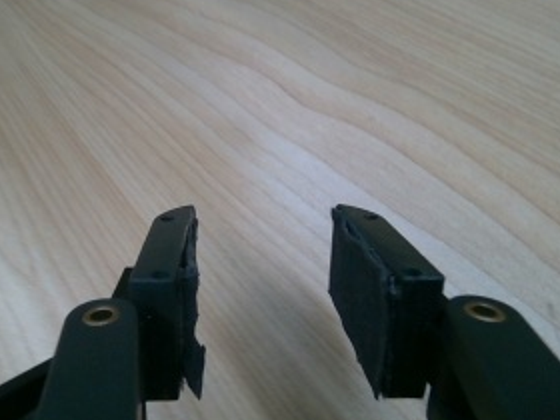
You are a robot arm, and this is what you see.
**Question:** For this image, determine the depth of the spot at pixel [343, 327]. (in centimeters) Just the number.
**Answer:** 10.9

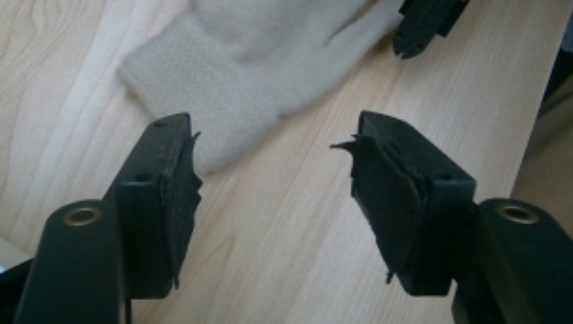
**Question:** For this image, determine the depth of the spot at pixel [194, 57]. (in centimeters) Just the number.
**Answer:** 20.6

